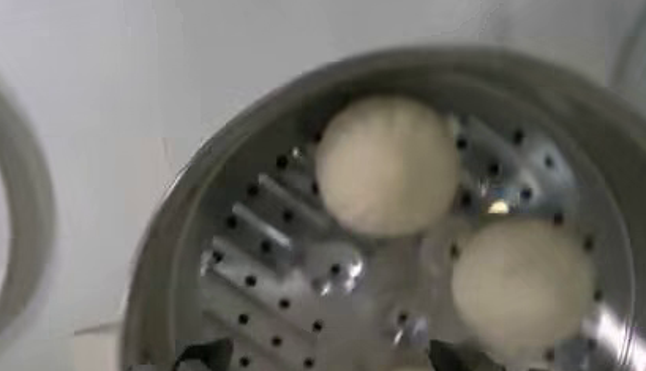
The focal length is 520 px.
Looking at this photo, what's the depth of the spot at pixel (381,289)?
about 312 mm
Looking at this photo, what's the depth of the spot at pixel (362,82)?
about 254 mm
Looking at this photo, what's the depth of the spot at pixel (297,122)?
about 294 mm
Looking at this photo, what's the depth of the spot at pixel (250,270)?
about 309 mm
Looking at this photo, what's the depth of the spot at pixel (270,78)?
about 438 mm
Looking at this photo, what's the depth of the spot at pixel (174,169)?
about 445 mm
